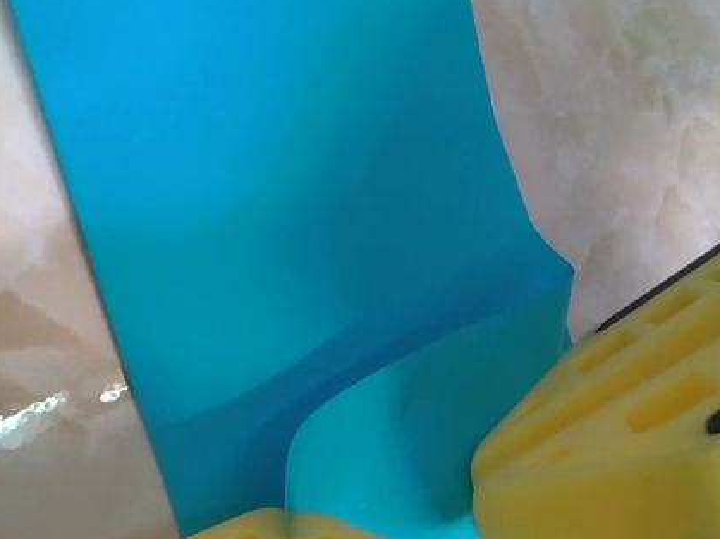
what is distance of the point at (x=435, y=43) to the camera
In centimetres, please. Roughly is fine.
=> 14 cm
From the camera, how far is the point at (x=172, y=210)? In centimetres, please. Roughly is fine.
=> 10 cm
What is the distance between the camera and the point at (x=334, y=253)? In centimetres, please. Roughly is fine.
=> 11 cm
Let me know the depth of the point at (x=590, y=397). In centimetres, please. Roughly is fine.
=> 10 cm
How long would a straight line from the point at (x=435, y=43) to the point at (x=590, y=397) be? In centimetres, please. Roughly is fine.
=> 8 cm
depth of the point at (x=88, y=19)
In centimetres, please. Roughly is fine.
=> 9 cm
